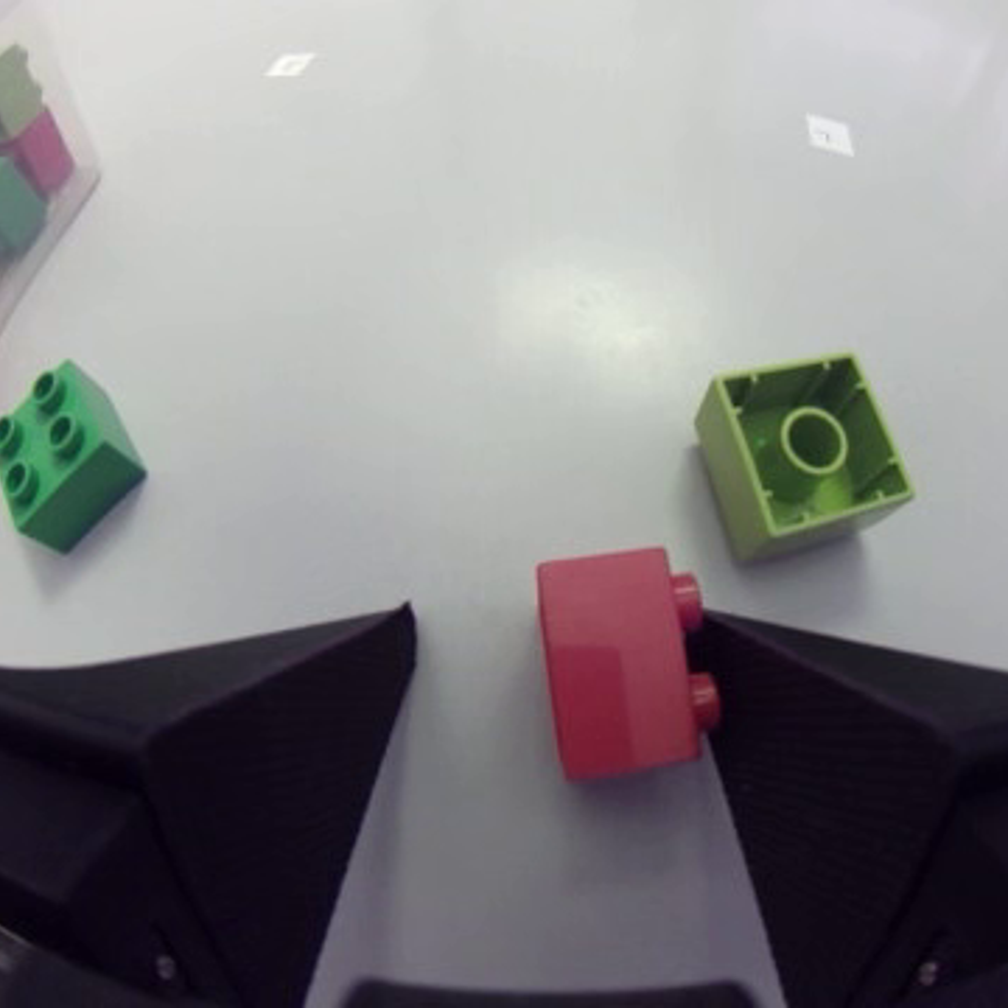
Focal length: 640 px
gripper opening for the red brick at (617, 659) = 0.8 in
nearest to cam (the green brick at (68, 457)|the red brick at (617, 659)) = the red brick
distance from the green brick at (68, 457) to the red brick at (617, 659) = 4.7 in
